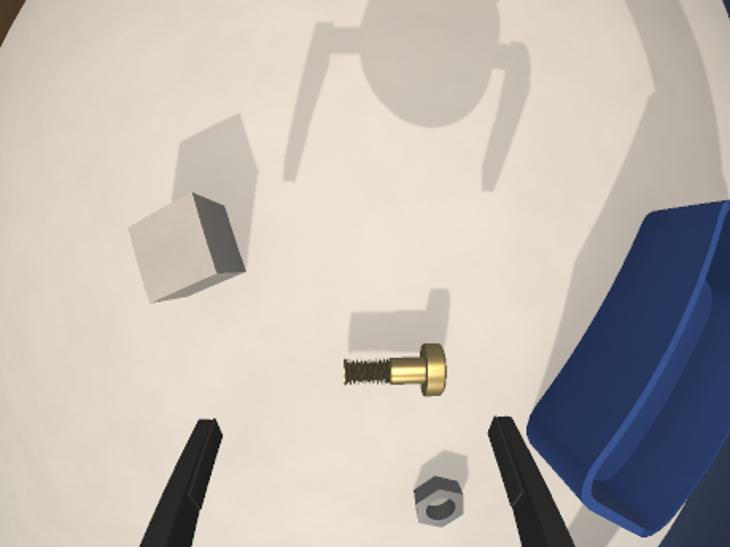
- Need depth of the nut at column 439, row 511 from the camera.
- 19.9 centimetres
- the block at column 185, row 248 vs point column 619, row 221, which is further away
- point column 619, row 221
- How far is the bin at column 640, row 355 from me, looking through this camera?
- 14.4 centimetres
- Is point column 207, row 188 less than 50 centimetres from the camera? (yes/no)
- yes
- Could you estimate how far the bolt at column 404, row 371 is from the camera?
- 18.1 centimetres
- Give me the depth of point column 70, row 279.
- 20.2 centimetres
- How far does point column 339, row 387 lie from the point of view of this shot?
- 20.4 centimetres
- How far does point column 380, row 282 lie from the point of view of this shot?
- 20.3 centimetres
